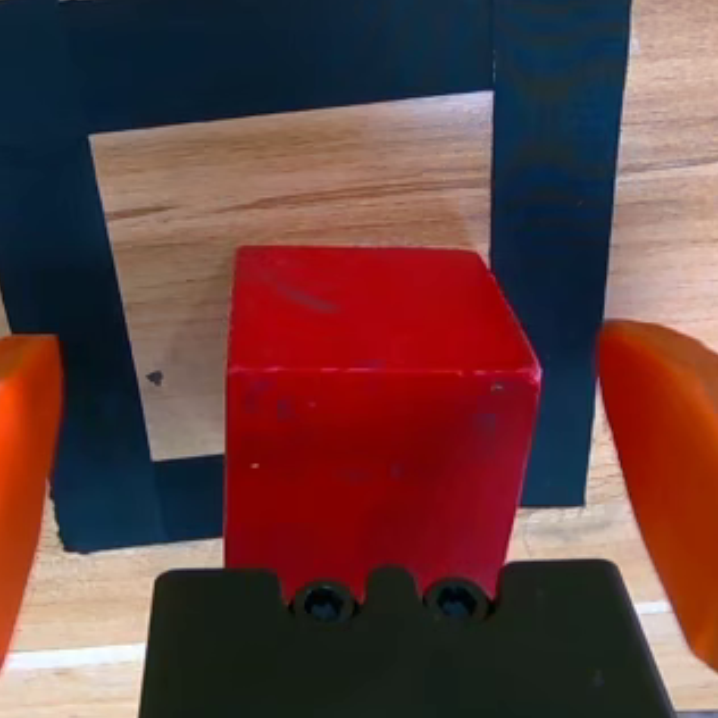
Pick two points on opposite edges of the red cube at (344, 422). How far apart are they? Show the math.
Actual size ≈ 3.8 cm
Endpoints: (225, 421), (531, 426)
Size in pixels = √((531 - 225)² + (426 - 421)²) = 306 px
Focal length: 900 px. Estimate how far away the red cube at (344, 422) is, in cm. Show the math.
Distance from the camera = focal length × actual size / size in pixels = 900 × 3.8 / 306 = 11.2 cm
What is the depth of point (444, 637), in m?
0.07
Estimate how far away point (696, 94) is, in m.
0.14
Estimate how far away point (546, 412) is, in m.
0.16
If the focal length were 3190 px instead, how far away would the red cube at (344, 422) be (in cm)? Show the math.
Distance from the camera = focal length × actual size / size in pixels = 3190 × 3.8 / 306 = 39.6 cm
